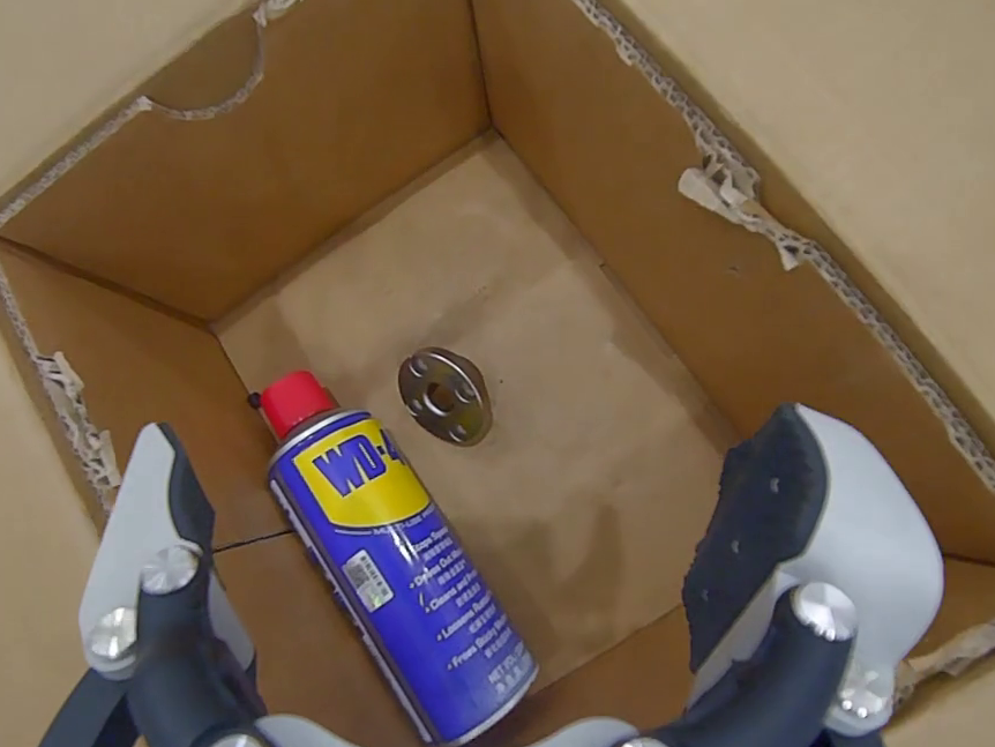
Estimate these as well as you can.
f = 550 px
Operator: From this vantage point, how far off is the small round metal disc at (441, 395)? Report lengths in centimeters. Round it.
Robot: approximately 30 centimetres
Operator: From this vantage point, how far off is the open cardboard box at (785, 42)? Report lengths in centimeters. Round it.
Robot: approximately 15 centimetres
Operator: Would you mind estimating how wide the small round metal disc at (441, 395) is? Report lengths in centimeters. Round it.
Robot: approximately 6 centimetres
